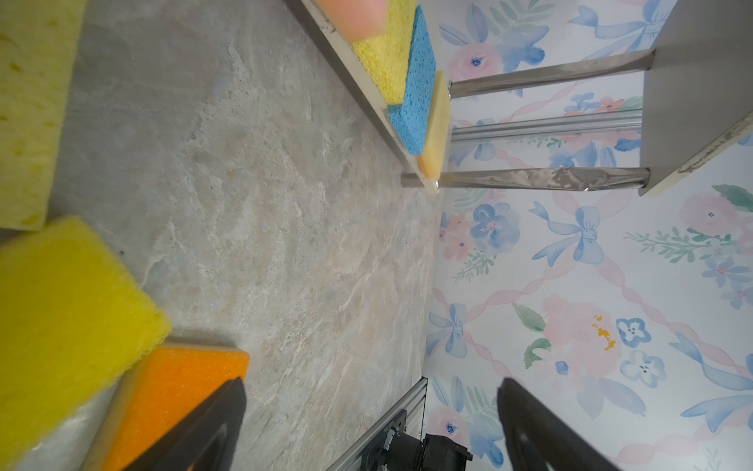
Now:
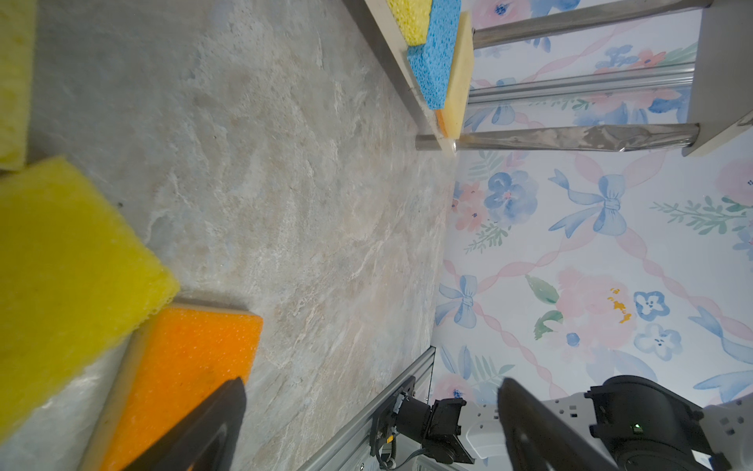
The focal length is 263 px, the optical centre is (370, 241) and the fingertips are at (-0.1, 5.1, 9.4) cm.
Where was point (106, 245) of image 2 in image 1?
[107, 292]
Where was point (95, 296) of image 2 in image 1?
[94, 339]
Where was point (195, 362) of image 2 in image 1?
[183, 400]
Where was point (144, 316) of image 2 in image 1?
[137, 357]
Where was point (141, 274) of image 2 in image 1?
[137, 316]
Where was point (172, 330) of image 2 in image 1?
[162, 369]
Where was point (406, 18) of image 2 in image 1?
[384, 85]
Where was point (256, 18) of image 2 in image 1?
[252, 85]
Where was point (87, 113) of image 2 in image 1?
[99, 175]
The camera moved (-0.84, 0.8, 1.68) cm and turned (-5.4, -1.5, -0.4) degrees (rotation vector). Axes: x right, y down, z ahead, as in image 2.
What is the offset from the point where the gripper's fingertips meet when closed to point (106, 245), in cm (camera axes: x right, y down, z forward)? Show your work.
Match in image 1: (107, 292)
Lens distortion: small, but non-square pixels can throw off triangulation
Estimated depth ≈ 11.2 cm
Right of the camera = (x - centre x) * depth / focal length = (106 - 370) * 11.2 / 263 = -11.2 cm
Down from the camera = (y - centre y) * depth / focal length = (245 - 241) * 11.2 / 263 = 0.2 cm
Offset = (right, down, depth) - fingertips = (-11.2, 0.2, 11.2) - (-0.1, 5.1, 9.4) = (-11.1, -4.9, 1.8) cm
Between the fingers? no
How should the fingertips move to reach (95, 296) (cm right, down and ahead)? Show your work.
Match in image 1: (94, 339)
Lens distortion: small
Corrected for the turn = (94, 339) rotated by (5.4, 1.5, 0.4) degrees = (115, 308)
Parallax in x = 115 - 95 = 20 px
Pixels from centre = 115 - 370 = -255 px
Depth = (focal length * move right - pixels from centre * move ahead) / parallax = (263 * (-0.84) - (-255) * 1.68) / 20 = (-220.92 - (-428.4)) / 20 = 207.48 / 20 = 10.4 cm
Right of the camera ≈ -10.9 cm
Down from the camera ≈ 2.0 cm
Offset = (right, down, depth) - fingertips = (-10.9, 2.0, 10.4) - (-0.1, 5.1, 9.4) = (-10.8, -3.1, 1.0) cm
Between the fingers? no
